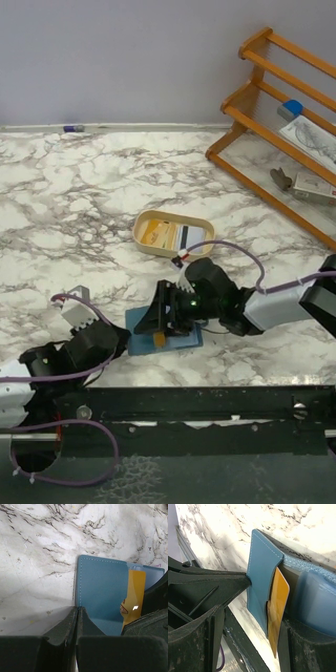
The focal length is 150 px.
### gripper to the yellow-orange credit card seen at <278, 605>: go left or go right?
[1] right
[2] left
1

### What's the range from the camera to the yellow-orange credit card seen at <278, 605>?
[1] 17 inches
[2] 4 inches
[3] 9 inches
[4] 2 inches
2

